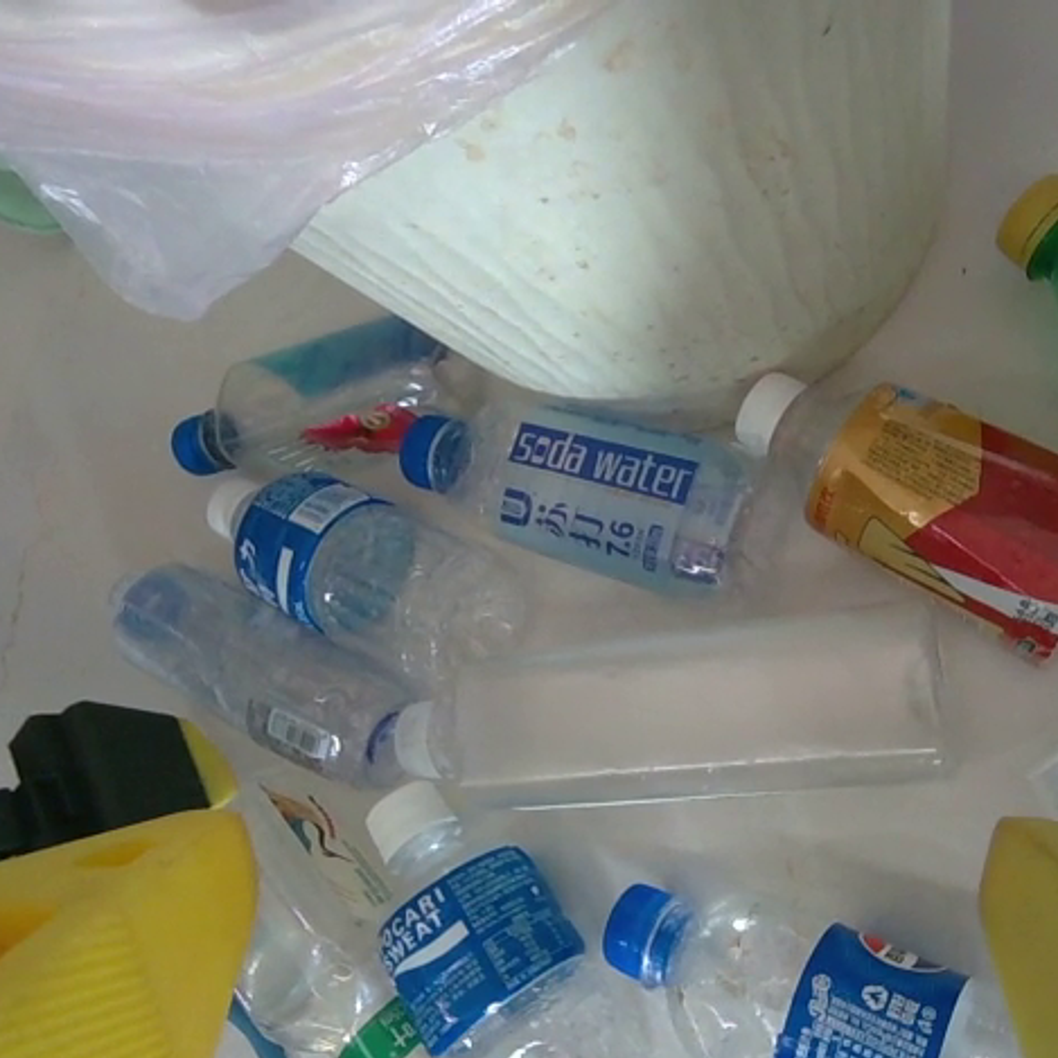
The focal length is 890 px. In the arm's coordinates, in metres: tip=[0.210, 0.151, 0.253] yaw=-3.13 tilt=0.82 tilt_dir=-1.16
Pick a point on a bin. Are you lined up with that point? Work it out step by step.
Bin: pixel (657, 181)
Going straight down, the gripper lands at: (883, 809)
Error right in the image: about -0.022 m
Error up in the image: about 0.145 m
Image right, in the arm's axes = (cos(yaw), sin(yaw)) = (cos(-3.13), sin(-3.13)) = (-1.000, -0.012)
Image up, in the arm's axes = (-sin(yaw), cos(yaw)) = (0.012, -1.000)
Move = error right * image right + error up * image up = -0.022 * (-1.000, -0.012) + 0.145 * (0.012, -1.000) = (0.024, -0.145) m
New position = tip + move = (0.210, 0.151) + (0.024, -0.145) = (0.234, 0.006) m
Distance to move = sqrt(0.024^2 + (-0.145)^2) = 0.147 m
Lined up (within 0.02 m)? 0.147 >= 0.02, so no
